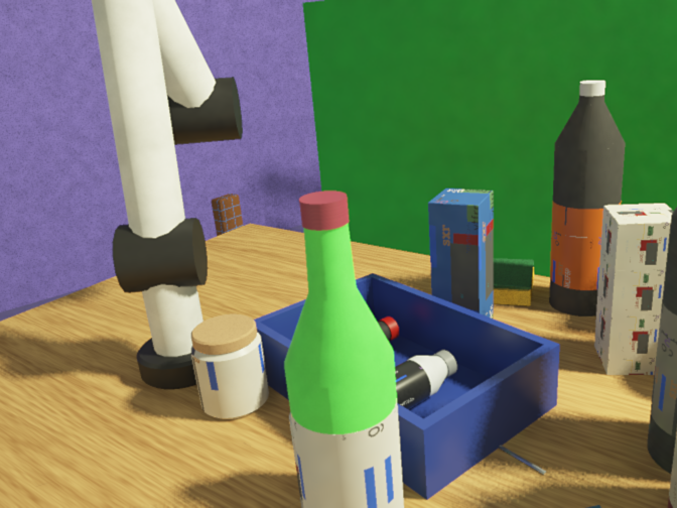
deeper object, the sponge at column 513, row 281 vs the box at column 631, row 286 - The sponge.
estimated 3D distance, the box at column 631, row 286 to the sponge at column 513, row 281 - 9.5 inches.
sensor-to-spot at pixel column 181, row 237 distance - 28.4 inches.
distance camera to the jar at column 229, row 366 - 26.2 inches.
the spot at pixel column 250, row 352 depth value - 26.6 inches.
